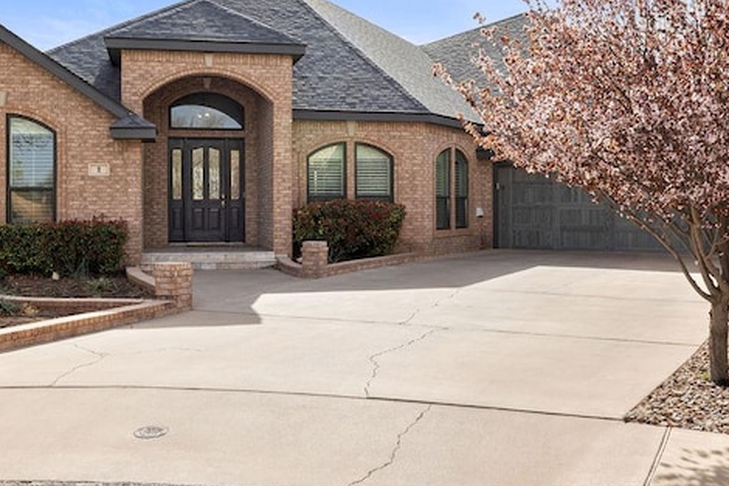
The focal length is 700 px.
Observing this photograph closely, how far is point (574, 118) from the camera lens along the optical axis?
5753 mm

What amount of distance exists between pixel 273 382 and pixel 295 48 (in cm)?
1050

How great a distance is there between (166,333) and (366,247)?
8.49 m

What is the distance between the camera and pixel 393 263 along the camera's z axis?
53.5 feet

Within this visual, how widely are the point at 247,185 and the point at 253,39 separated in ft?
12.6

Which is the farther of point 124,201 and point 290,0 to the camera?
point 290,0

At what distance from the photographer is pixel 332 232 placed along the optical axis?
1587cm

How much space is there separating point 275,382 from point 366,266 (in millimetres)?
9228

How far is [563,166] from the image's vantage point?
5940 millimetres

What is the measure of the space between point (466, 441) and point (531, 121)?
2868 millimetres

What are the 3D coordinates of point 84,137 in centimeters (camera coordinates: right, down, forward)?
(-560, -211, 1367)

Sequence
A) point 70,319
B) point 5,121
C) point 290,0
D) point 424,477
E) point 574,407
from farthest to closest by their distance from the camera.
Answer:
point 290,0
point 5,121
point 70,319
point 574,407
point 424,477

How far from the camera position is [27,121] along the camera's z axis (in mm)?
13553

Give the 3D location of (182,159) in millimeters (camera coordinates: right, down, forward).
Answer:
(-4459, -2048, 16895)

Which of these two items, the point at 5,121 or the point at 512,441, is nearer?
the point at 512,441

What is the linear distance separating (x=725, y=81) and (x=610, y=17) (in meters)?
1.22

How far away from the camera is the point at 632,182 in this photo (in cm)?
565

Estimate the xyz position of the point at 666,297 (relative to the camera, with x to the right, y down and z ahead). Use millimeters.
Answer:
(4800, 857, 11660)

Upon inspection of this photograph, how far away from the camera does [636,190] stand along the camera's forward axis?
5.67 meters

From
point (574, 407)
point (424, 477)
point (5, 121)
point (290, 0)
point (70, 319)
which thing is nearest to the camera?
point (424, 477)

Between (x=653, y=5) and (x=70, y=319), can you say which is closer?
(x=653, y=5)

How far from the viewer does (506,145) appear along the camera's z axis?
678cm

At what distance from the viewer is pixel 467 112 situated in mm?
21878
